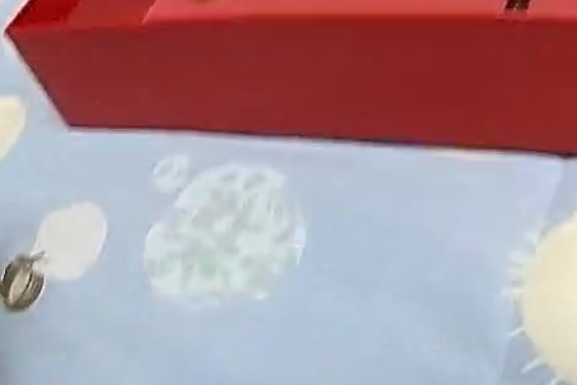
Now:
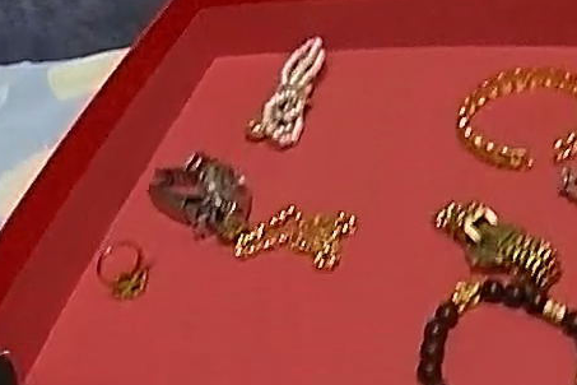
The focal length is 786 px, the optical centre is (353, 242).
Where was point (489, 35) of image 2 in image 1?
out of view
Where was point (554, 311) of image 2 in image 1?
out of view
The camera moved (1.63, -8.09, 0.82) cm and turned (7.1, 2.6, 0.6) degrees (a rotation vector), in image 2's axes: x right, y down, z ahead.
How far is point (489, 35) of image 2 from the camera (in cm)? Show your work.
In image 1: out of view, so can't triangulate
Depth by eye ≈ 35.6 cm
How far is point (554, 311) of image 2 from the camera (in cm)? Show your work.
In image 1: out of view, so can't triangulate
Depth by eye ≈ 24.9 cm
